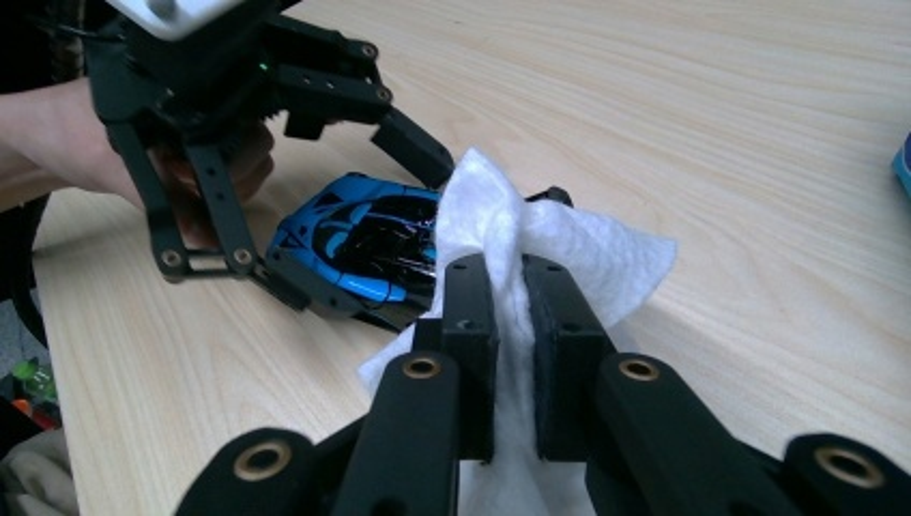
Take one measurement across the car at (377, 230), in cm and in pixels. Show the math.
Actual span ≈ 5.7 cm
Endpoints: (338, 287), (409, 186)
Span in the image = sqrt((409 - 338)^2 + (287 - 186)^2) = 123 px
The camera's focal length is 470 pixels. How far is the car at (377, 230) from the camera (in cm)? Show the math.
Depth = focal length * actual span / span in the image = 470 * 5.7 / 123 = 21.8 cm
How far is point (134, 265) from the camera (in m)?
0.271
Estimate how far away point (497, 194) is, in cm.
11.8
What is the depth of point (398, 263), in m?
0.194
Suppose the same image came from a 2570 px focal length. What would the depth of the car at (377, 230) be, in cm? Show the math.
Depth = focal length * actual span / span in the image = 2570 * 5.7 / 123 = 119.1 cm
